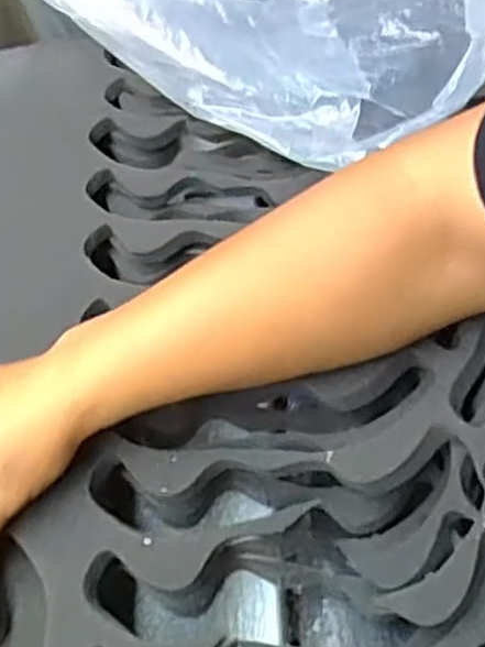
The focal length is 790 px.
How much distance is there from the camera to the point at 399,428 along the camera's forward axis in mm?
406

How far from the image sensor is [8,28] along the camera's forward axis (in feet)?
2.45

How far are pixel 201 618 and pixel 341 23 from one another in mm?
386

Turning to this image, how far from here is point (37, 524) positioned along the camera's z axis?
428 mm

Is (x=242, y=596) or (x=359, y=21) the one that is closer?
(x=242, y=596)

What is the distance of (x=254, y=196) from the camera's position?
0.56 metres

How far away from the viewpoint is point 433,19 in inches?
19.82

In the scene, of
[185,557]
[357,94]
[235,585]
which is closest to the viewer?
[185,557]

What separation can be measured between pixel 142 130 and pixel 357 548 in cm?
33.7

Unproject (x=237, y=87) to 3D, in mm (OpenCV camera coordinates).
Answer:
(-4, -153, 509)

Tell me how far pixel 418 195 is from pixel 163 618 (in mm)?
268

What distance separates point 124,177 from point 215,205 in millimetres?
70

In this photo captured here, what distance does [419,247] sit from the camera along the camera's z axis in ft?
1.20

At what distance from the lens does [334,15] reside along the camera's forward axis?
0.54 m

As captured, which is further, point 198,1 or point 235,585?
point 198,1

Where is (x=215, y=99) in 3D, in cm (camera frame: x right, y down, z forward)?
(-1.9, -14.8, 51.8)

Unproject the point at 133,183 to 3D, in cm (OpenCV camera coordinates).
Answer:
(-8.0, -10.3, 57.2)

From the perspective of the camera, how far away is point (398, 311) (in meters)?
0.39

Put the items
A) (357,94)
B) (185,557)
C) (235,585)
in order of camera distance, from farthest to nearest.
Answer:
(357,94), (235,585), (185,557)

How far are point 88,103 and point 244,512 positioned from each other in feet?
1.10

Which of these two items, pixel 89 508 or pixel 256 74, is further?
pixel 256 74

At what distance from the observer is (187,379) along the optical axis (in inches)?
16.12

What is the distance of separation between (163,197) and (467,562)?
31.7 centimetres
